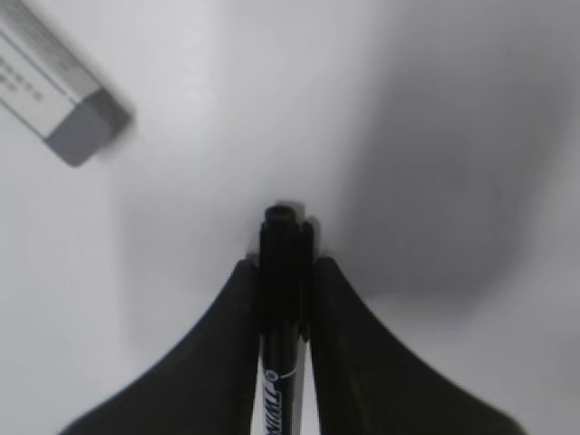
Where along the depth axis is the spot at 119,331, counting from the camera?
13.5 cm
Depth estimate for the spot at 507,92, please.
9.7 cm
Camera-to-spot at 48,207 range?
11.5 cm
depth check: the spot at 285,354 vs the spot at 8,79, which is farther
the spot at 285,354
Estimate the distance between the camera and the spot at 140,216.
11.5 cm
